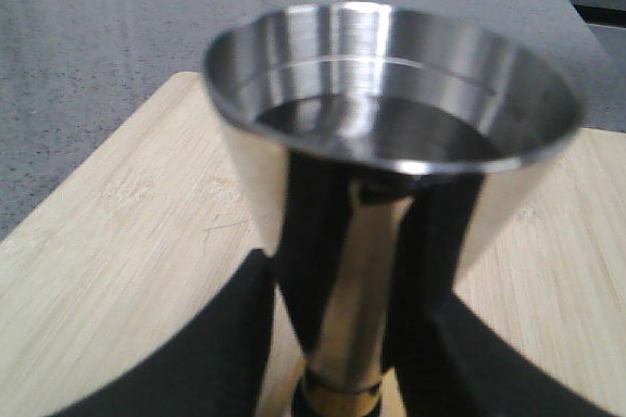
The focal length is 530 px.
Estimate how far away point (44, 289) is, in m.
0.176
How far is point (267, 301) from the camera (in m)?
0.094
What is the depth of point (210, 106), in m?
0.286
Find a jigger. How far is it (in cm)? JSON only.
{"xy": [390, 131], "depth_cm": 9.8}
